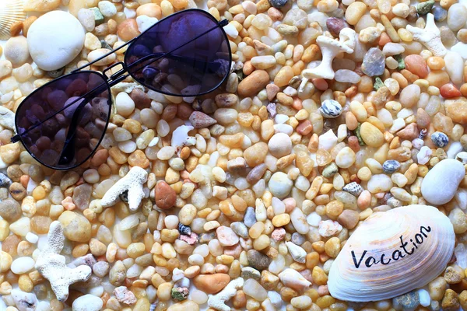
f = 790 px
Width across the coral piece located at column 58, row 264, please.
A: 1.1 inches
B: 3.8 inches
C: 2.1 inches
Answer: A: 1.1 inches
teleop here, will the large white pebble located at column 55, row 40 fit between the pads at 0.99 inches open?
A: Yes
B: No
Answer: B: No
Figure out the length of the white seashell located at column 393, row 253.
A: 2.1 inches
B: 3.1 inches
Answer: B: 3.1 inches
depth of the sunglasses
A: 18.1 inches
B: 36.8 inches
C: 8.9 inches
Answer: A: 18.1 inches
